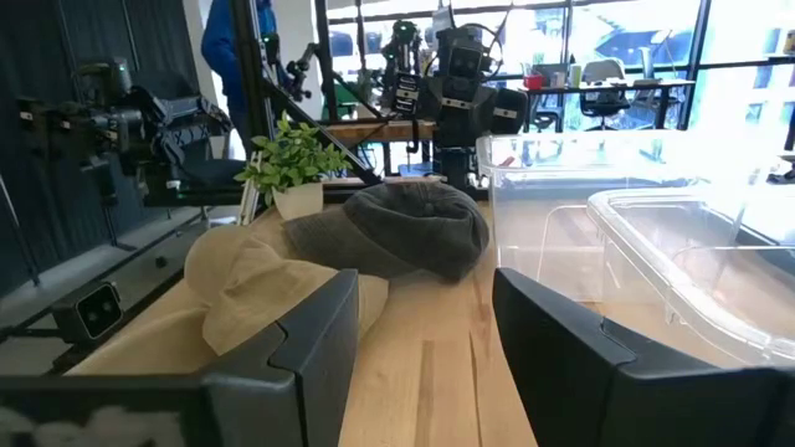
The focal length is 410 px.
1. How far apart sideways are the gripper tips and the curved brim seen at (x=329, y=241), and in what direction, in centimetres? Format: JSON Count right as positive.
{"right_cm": -8.3}
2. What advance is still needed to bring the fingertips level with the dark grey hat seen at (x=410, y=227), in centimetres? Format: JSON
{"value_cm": 33.3}
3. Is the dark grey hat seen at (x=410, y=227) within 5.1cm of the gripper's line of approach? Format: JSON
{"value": false}
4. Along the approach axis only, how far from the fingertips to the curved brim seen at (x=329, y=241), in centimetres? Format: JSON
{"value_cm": 31.1}
